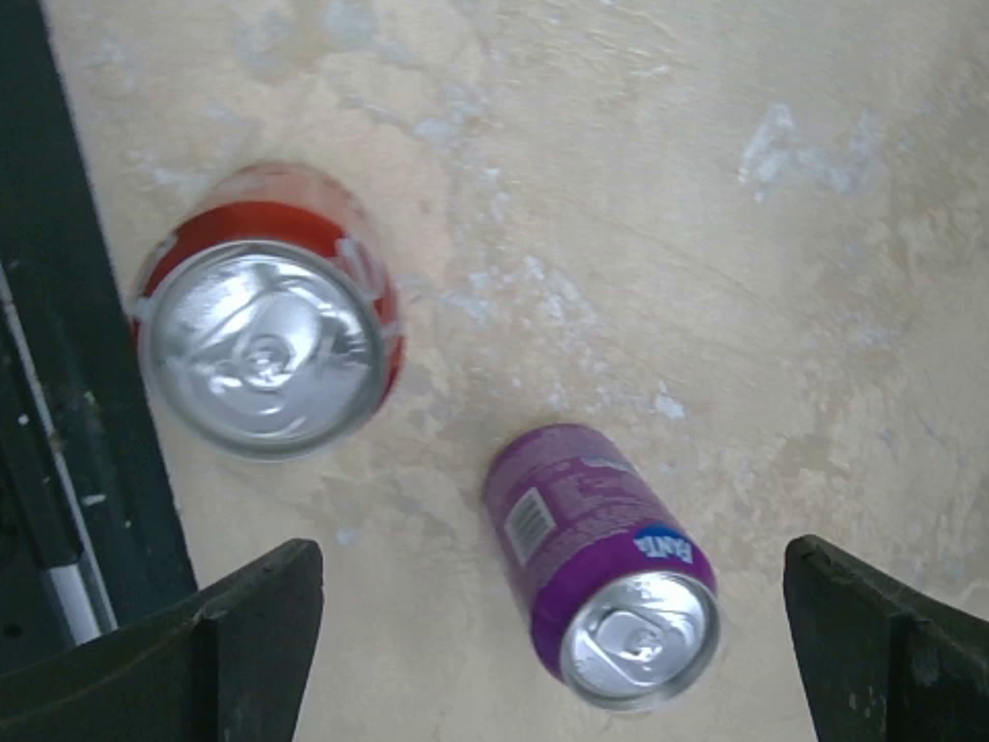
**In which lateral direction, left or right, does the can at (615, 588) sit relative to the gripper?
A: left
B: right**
B

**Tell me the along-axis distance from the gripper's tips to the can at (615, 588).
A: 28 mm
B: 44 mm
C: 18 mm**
B

